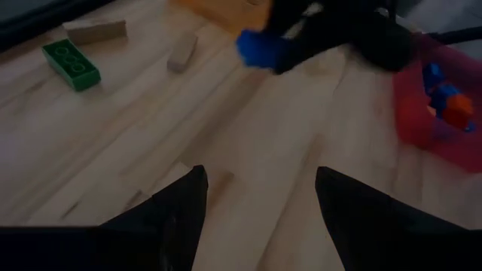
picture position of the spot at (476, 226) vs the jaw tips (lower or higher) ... lower
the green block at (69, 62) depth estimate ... 28.7 centimetres
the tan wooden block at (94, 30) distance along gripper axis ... 25.7 centimetres
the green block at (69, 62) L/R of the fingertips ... left
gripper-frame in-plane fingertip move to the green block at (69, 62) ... 21.6 centimetres left / 4.1 centimetres up
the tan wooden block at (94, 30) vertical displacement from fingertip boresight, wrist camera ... 8.0 centimetres up
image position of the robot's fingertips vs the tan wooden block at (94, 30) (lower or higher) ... lower
